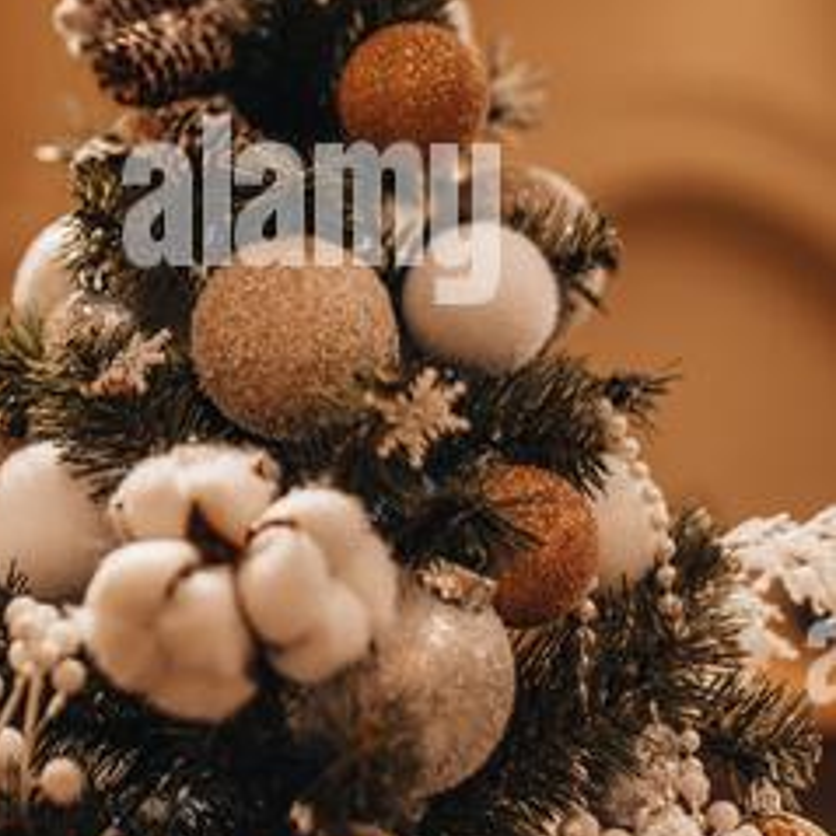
Query: Estimate the true distance between the matte white bauble @ x=40, y=526 and the gold glitter ornament @ x=292, y=337.
Result: ~12.2 cm
Query: Estimate the true distance between the point at x=484, y=260 and the round christmas bauble @ x=428, y=687.
Result: ~16.5 cm
Query: Estimate the true distance between the point at x=362, y=414 and the point at x=330, y=557.
Result: ~8.2 cm
Query: What's the camera depth reading for the round christmas bauble @ x=428, y=687?
Result: 97.7 cm or so.
Query: I want to know how far the matte white bauble @ x=40, y=526 is from the camera.
Result: The depth is 105.3 cm.
